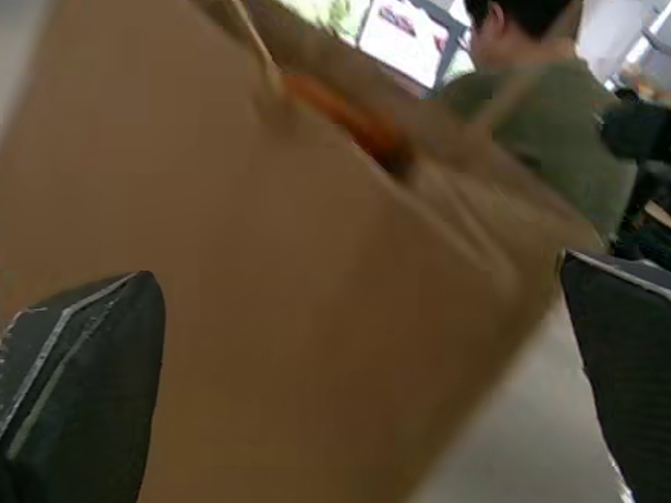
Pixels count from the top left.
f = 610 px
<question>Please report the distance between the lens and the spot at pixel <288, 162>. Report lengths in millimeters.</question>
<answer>133</answer>
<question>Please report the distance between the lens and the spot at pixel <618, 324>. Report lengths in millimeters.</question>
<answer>85</answer>
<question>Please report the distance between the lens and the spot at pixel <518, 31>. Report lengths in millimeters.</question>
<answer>1009</answer>
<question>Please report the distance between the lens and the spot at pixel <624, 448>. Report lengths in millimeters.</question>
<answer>85</answer>
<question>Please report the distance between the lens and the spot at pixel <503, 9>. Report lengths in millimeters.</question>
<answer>1012</answer>
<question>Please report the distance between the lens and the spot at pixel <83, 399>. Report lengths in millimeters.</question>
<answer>62</answer>
